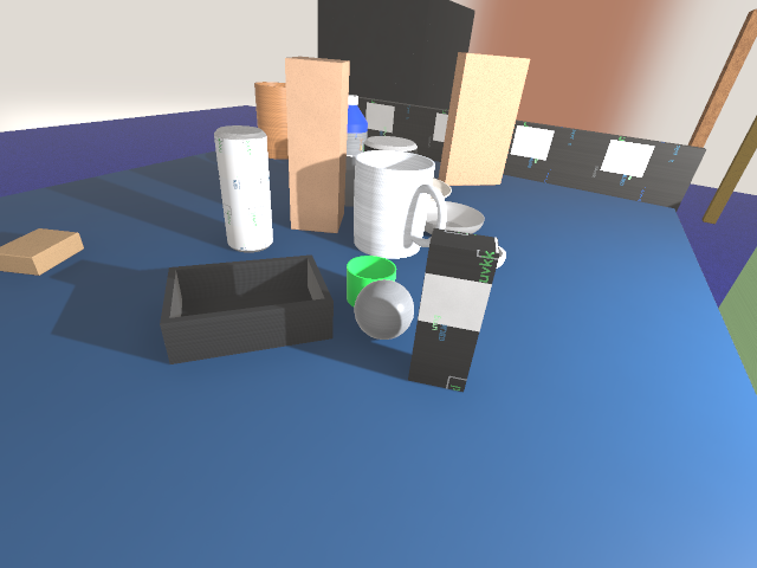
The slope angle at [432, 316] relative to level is 90°.
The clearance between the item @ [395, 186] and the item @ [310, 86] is 0.023 m.
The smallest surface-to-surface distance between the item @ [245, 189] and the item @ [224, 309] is 0.089 m.
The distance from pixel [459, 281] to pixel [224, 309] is 0.220 m.
